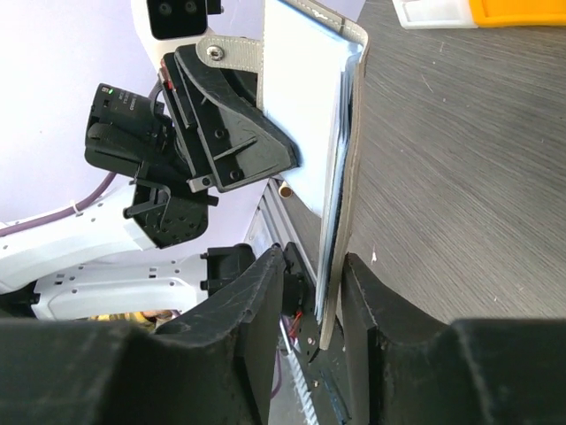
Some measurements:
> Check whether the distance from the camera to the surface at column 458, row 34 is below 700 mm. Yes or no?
yes
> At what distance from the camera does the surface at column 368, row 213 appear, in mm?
approximately 467 mm
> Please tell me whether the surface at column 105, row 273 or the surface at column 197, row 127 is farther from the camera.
the surface at column 105, row 273
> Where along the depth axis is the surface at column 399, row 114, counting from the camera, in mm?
approximately 449 mm
